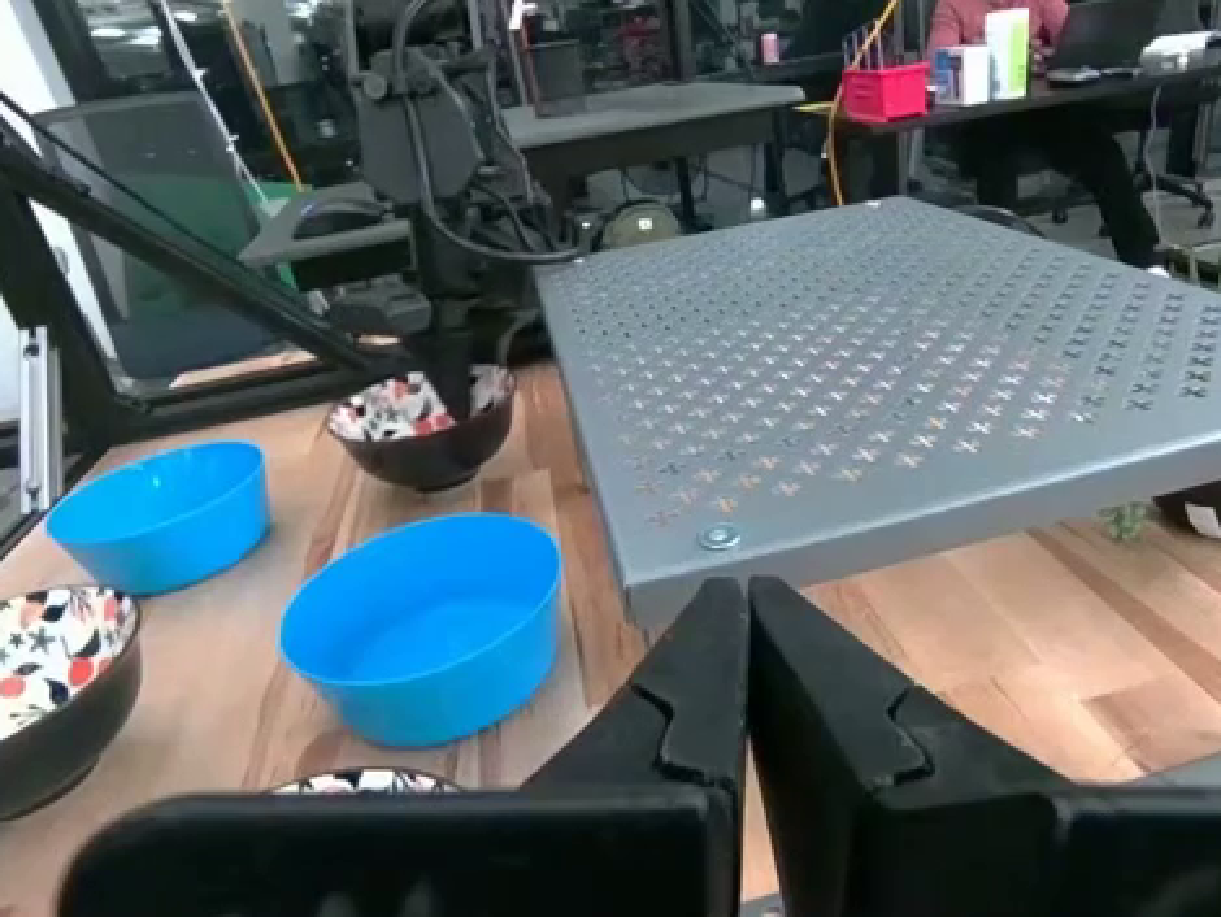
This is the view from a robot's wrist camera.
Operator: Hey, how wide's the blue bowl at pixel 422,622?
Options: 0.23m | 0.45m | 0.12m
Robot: 0.12m
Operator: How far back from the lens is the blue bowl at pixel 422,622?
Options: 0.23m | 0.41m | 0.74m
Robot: 0.41m
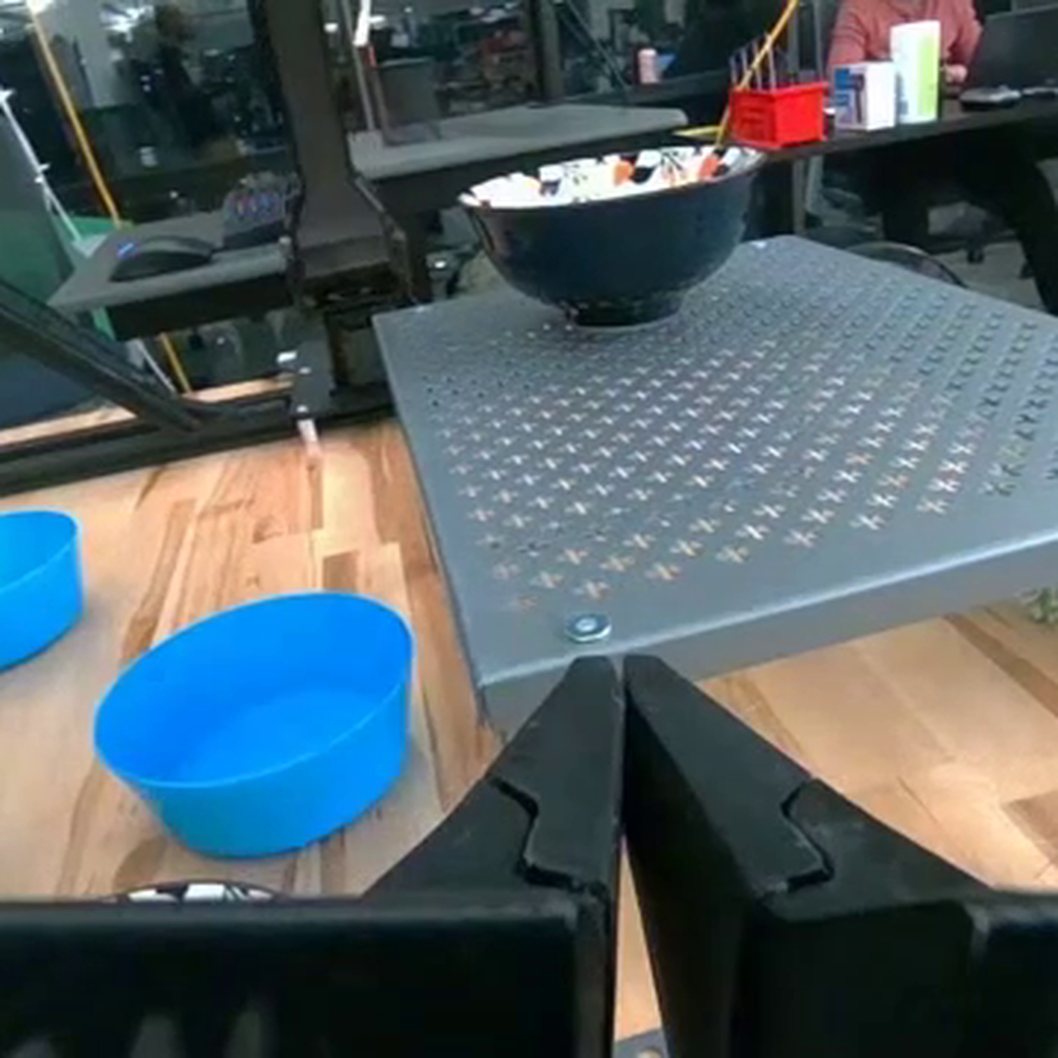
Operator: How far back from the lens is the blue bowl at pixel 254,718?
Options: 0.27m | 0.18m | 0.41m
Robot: 0.41m
